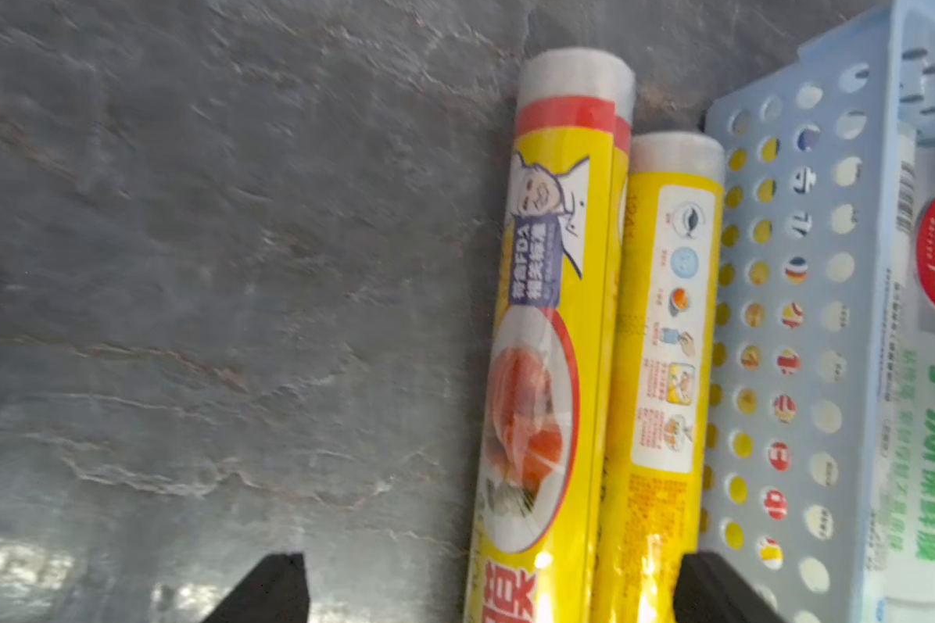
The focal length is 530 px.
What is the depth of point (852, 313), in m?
0.16
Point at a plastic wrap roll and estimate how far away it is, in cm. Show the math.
Position in the image: (561, 233)
Opposite edges: (485, 401), (605, 411)
Size in the image = √((605 - 485)² + (411 - 401)²) = 120 px
Real size ≈ 3.7 cm
Depth = focal length · real size / size in the image = 530 · 3.7 / 120 = 16.3 cm
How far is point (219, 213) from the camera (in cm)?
15.3
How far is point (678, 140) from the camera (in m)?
0.18
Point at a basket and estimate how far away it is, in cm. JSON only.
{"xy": [921, 63], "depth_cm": 19.4}
